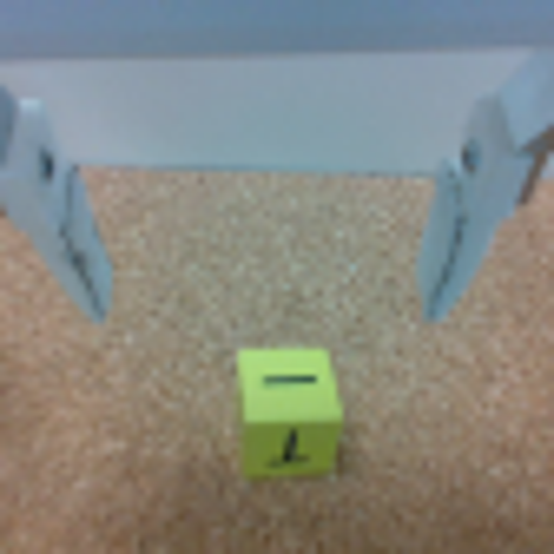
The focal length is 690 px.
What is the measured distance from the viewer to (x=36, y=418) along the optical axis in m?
0.271

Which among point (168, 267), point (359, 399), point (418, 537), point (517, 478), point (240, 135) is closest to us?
point (418, 537)

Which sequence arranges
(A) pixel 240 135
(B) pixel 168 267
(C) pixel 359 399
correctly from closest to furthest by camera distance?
(C) pixel 359 399, (B) pixel 168 267, (A) pixel 240 135

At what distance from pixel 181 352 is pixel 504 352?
147mm

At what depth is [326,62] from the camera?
392 millimetres

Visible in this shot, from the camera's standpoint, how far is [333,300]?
1.100 ft

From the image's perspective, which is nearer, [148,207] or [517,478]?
[517,478]

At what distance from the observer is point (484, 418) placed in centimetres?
29.1

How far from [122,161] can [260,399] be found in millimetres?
211

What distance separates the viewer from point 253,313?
0.324 m

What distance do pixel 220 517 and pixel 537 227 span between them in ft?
0.809

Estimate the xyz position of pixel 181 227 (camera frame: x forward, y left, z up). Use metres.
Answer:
(0.365, 0.054, 0.027)

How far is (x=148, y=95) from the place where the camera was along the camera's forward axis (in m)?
0.390

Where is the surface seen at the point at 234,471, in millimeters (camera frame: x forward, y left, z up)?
(262, 19, -73)

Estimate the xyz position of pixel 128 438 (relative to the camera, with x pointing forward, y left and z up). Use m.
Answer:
(0.268, 0.060, -0.062)

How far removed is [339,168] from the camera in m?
0.420

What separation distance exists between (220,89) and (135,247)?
0.355 ft

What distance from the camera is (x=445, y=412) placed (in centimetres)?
29.1

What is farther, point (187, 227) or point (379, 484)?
point (187, 227)

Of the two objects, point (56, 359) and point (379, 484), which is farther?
point (56, 359)

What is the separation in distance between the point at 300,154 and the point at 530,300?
15.7 cm

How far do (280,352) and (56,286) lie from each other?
0.125 m

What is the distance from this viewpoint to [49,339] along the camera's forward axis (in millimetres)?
301
